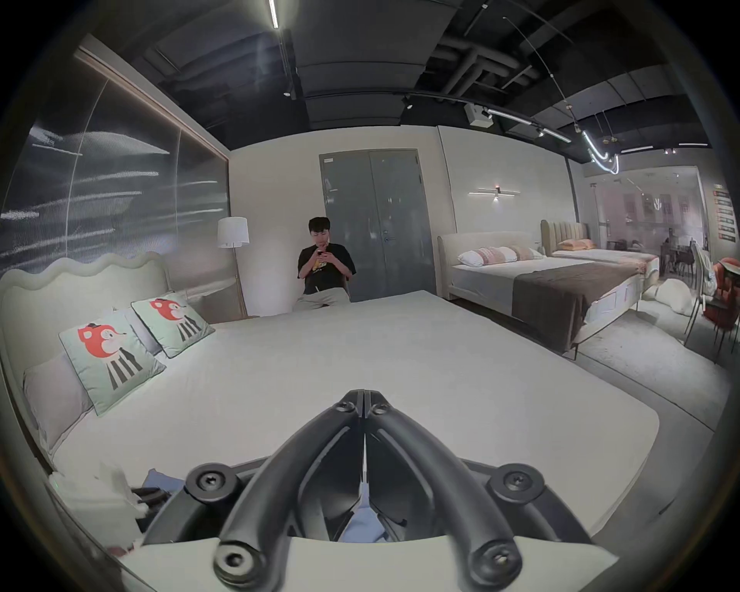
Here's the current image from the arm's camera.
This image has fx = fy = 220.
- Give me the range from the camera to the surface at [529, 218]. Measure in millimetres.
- 3178 mm or so.
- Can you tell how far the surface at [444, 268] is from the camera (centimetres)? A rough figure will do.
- Around 305 cm.
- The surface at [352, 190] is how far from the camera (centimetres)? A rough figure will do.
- I'd say 282 cm.
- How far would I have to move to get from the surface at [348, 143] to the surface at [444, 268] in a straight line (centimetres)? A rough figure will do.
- The distance is about 230 cm.
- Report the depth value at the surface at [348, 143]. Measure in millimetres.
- About 2664 mm.
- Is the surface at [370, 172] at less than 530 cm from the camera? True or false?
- True
